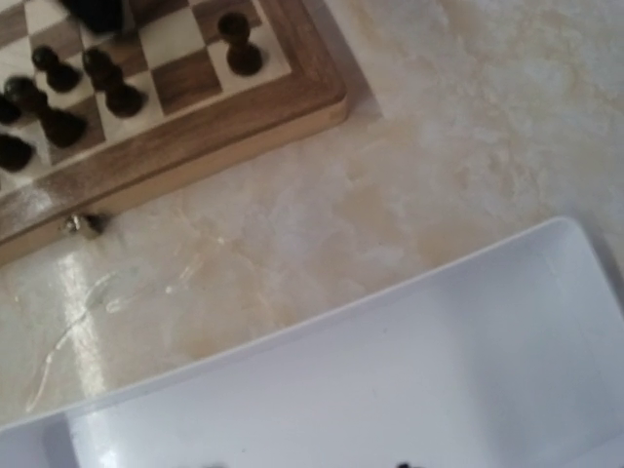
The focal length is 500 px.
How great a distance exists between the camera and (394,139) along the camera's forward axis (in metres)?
0.244

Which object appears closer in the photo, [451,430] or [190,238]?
[451,430]

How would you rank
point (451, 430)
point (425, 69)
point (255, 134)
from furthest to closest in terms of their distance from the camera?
point (425, 69), point (255, 134), point (451, 430)

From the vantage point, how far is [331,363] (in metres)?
0.216

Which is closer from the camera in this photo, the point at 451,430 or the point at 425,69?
the point at 451,430

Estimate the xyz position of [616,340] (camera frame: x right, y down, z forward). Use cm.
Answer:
(13.2, 4.6, 19.0)

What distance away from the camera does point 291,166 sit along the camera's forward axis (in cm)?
24.3

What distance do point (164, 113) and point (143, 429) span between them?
0.148m

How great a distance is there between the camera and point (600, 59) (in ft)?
0.820

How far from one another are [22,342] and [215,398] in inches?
4.15

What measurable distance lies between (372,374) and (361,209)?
0.077 m

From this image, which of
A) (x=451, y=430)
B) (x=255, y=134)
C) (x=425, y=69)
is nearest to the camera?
(x=451, y=430)

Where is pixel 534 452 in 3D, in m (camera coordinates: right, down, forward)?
(0.100, 0.097, 0.198)

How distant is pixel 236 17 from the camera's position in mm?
204

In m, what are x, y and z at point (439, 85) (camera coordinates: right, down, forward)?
(0.069, -0.078, 0.251)

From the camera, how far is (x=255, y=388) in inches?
8.46

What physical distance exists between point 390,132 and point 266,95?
6.5cm

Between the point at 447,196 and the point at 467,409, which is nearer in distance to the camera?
the point at 467,409

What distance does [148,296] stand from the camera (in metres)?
0.231

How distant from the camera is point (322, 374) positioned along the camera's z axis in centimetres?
21.4

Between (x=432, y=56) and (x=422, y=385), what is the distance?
170mm

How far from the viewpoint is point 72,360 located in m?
0.225
